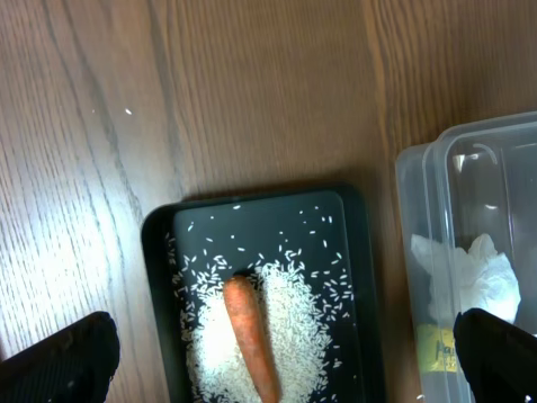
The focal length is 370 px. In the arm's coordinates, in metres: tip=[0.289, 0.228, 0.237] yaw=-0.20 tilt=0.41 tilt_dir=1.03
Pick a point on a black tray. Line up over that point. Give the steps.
Black tray: at (265, 215)
Spot straight below the gripper: (244, 217)
Error right in the image ≈ 0.018 m
Error up in the image ≈ 0.003 m
Image right, in the arm's axes = (cos(yaw), sin(yaw)) = (cos(-0.20), sin(-0.20)) = (0.980, -0.199)
Image up, in the arm's axes = (-sin(yaw), cos(yaw)) = (0.199, 0.980)
Move = error right × image right + error up × image up = 0.018 × (0.980, -0.199) + 0.003 × (0.199, 0.980) = (0.018, -0.001) m
New position = tip + move = (0.289, 0.228) + (0.018, -0.001) = (0.307, 0.227) m
Length of the move = √(0.018² + (-0.001)²) = 0.018 m
Lined up before moving (within 0.02 m)? 0.018 < 0.02, so yes
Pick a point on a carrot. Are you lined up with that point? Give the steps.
Carrot: at (240, 299)
Spot straight below the gripper: (244, 217)
Error right in the image ≈ -0.005 m
Error up in the image ≈ -0.069 m
Image right, in the arm's axes = (cos(yaw), sin(yaw)) = (cos(-0.20), sin(-0.20)) = (0.980, -0.199)
Image up, in the arm's axes = (-sin(yaw), cos(yaw)) = (0.199, 0.980)
Move = error right × image right + error up × image up = -0.005 × (0.980, -0.199) + (-0.069) × (0.199, 0.980) = (-0.019, -0.067) m
New position = tip + move = (0.289, 0.228) + (-0.019, -0.067) = (0.270, 0.161) m
Length of the move = √((-0.019)² + (-0.067)²) = 0.070 m
Lined up (within 0.02 m)? 0.070 ≥ 0.02, so no
